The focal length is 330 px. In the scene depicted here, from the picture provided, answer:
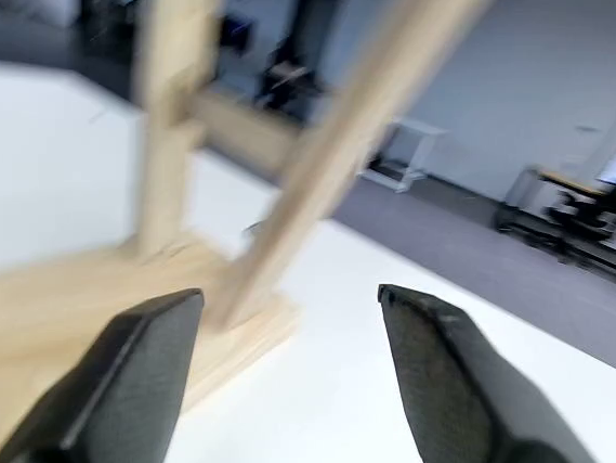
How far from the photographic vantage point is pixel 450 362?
0.061 metres

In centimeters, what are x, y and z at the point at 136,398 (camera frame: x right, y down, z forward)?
(-3.3, 3.2, 6.1)

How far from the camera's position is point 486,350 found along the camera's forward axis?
62mm

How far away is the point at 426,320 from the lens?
0.072 m

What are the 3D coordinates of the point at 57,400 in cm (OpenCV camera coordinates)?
(-4.2, 2.8, 5.2)

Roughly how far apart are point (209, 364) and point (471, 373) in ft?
0.541

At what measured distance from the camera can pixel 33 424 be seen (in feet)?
0.158

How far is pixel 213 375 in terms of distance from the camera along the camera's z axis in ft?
0.598

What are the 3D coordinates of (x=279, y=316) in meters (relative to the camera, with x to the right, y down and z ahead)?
(-0.021, 0.062, 0.236)

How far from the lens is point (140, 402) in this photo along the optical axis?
0.062m

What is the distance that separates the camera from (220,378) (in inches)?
7.32

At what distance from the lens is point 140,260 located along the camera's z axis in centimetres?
25.3

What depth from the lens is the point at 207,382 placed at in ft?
0.585

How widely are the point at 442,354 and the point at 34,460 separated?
70 millimetres
